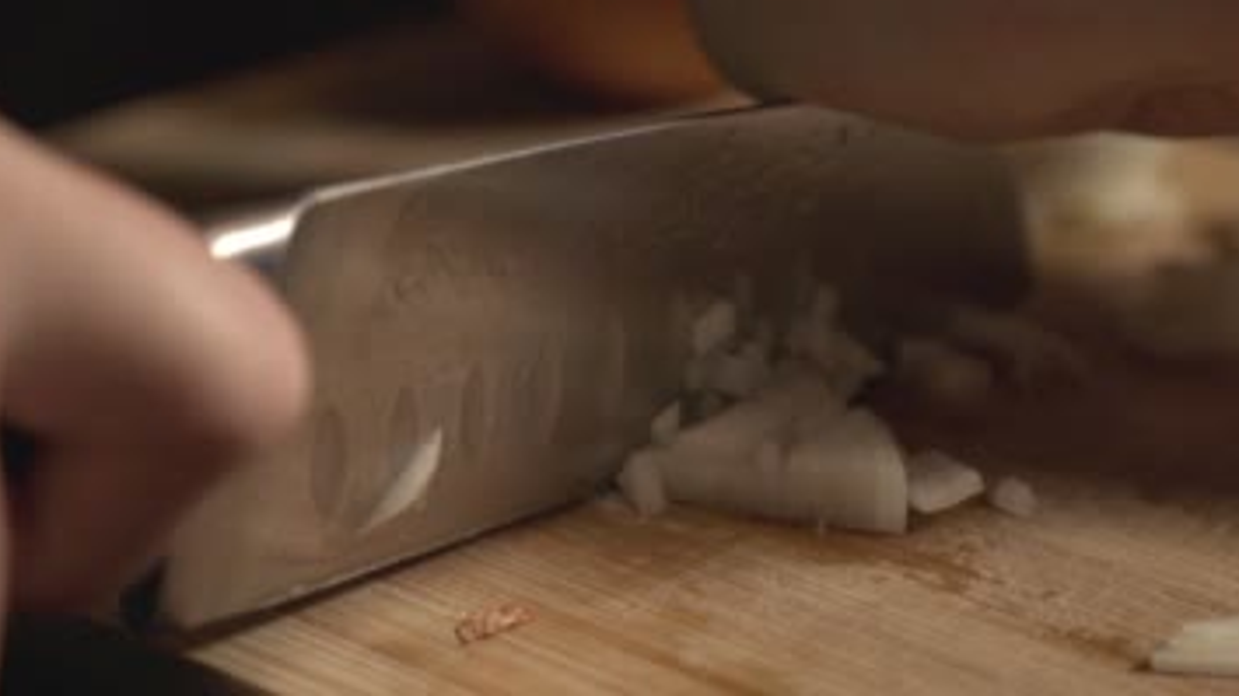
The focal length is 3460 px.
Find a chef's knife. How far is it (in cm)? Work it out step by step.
Location: (558, 323)
Edge pixels: (152, 596), (992, 155)
Span in pixels = sqrt((992 - 152)**2 + (596 - 155)**2) = 949 px
Physical span ~ 12.0 cm
Depth = focal length * physical span / span in pixels = 3460 * 12.0 / 949 = 43.8 cm
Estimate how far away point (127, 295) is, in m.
0.336
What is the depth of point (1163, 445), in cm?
46.1
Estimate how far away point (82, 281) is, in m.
0.335
